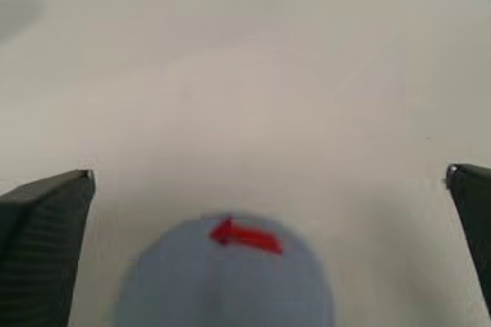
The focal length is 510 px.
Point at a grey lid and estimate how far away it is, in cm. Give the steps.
Location: (223, 322)
Opposite edges: (113, 323), (334, 323)
Span in the image = 334 - 113 = 221 px
Real span ~ 4.5 cm
Depth = focal length * real span / span in the image = 510 * 4.5 / 221 = 10.4 cm
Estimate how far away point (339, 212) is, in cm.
13.1
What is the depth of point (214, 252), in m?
0.109
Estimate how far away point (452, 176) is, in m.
0.098
